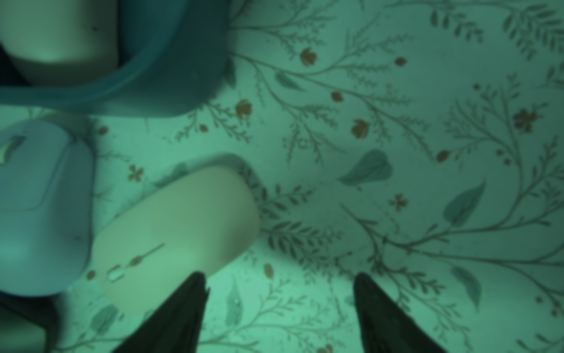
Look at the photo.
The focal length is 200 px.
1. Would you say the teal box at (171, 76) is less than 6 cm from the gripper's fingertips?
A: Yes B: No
B
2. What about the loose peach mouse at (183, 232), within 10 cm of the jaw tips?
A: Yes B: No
A
